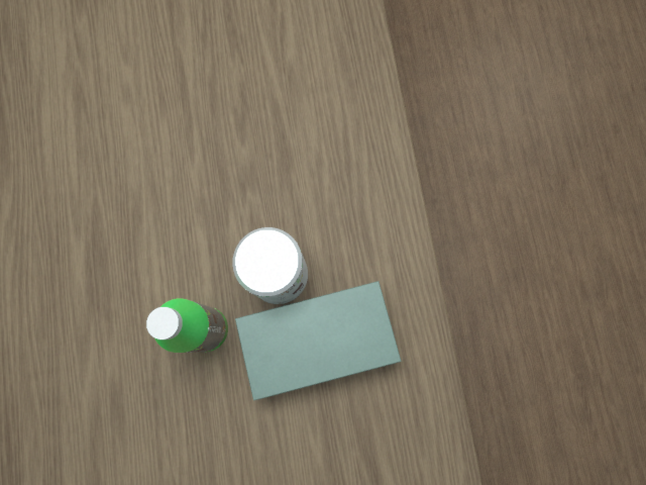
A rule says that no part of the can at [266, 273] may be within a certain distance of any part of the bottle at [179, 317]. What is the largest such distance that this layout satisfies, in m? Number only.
0.047
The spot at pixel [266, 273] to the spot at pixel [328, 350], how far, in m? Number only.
0.118
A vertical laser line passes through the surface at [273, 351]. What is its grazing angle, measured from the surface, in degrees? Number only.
90
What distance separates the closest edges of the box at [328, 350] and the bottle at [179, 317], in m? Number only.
0.019
